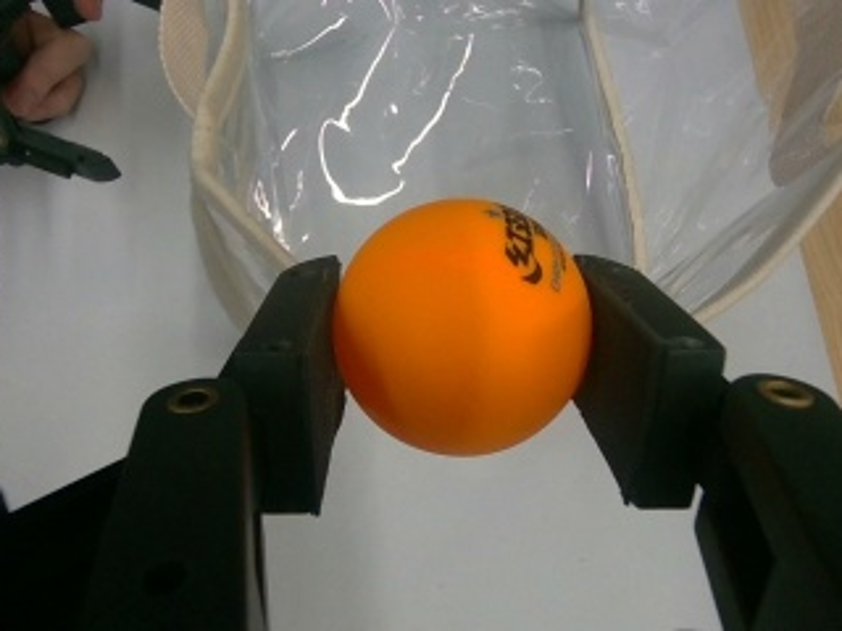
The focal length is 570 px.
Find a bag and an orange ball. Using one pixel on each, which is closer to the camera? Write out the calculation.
Bag: at (664, 122), depth: about 37.0 cm
Orange ball: at (459, 332), depth: about 8.4 cm
Depths: 8.4 < 37.0
Closer to the camera: orange ball
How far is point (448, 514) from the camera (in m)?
0.32
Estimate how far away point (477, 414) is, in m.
0.09
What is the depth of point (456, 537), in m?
0.32
